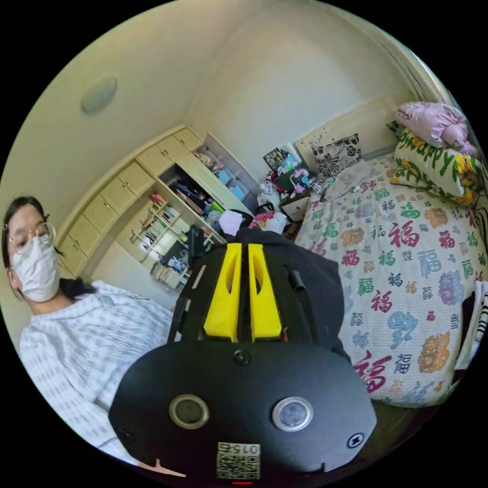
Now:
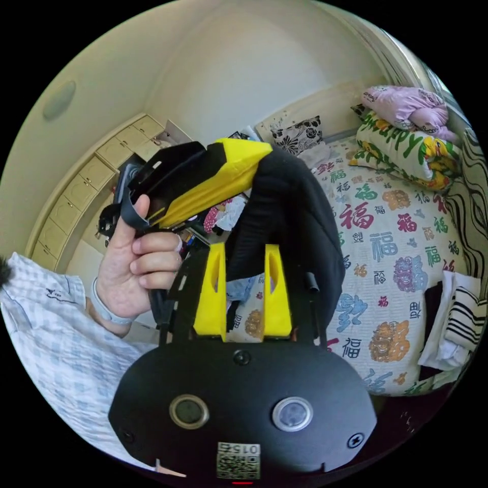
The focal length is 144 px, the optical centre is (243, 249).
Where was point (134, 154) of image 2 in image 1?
[175, 164]
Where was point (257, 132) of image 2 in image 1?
[297, 149]
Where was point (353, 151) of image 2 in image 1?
[392, 169]
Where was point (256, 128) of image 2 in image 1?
[296, 145]
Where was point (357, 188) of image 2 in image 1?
[401, 206]
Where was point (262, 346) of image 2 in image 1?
on the gripper
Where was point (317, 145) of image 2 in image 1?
[357, 163]
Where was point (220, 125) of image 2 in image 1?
[259, 141]
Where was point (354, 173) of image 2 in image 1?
[396, 192]
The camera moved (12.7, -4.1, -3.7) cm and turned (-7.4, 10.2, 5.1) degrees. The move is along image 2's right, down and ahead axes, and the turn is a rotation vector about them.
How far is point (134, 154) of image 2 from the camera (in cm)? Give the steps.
In image 1: (175, 164)
Lens distortion: too large to triangulate
Depth by eye ≈ 159.7 cm
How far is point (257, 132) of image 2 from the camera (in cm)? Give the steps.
In image 1: (297, 149)
Lens distortion: too large to triangulate
Depth by eye ≈ 150.5 cm
